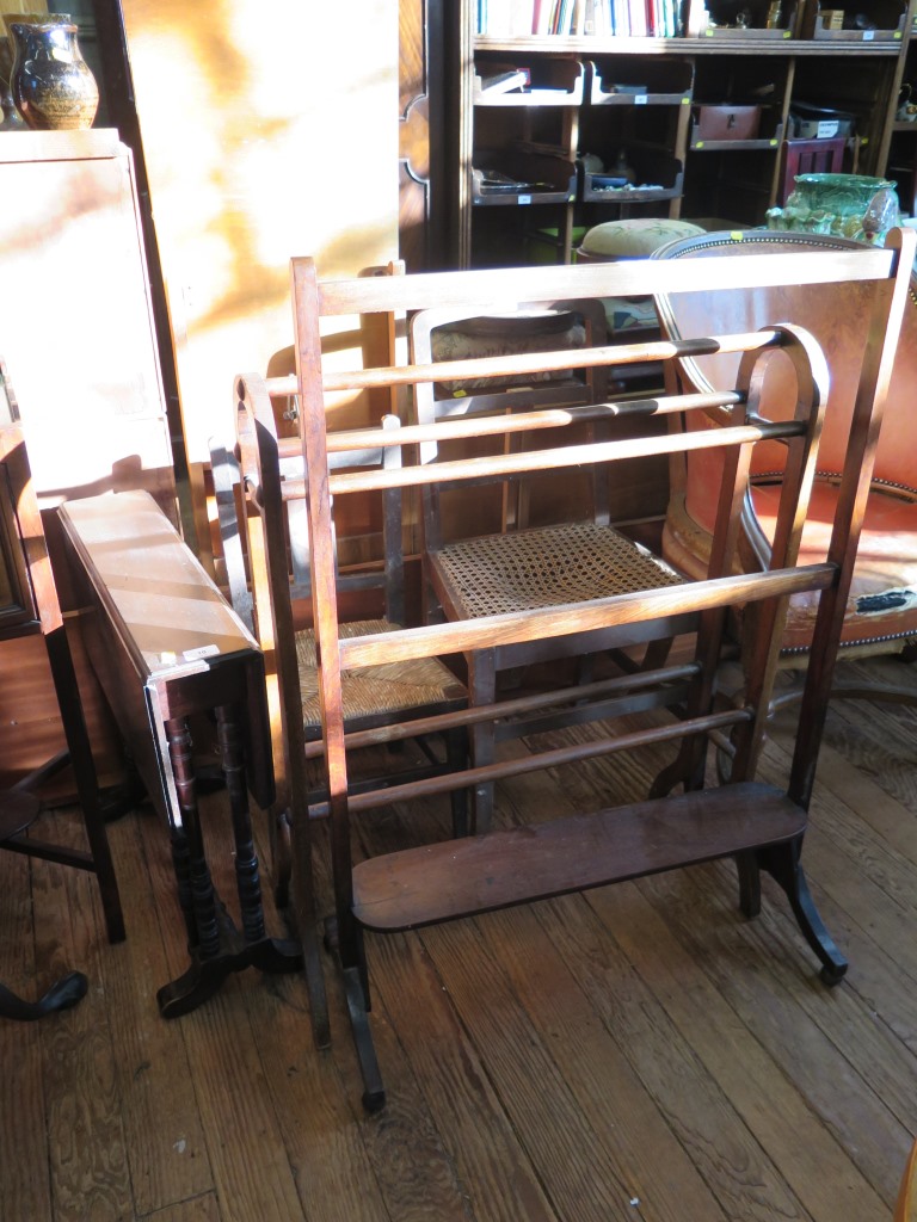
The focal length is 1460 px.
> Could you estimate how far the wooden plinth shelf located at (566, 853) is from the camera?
About 1978 millimetres from the camera.
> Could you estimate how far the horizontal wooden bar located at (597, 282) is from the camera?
About 1690 millimetres from the camera.
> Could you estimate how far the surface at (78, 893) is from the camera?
About 2239 millimetres from the camera.
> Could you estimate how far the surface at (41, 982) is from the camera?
About 2078 millimetres from the camera.
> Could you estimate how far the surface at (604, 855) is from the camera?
About 1974 millimetres from the camera.
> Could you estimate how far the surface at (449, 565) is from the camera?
About 2336 millimetres from the camera.
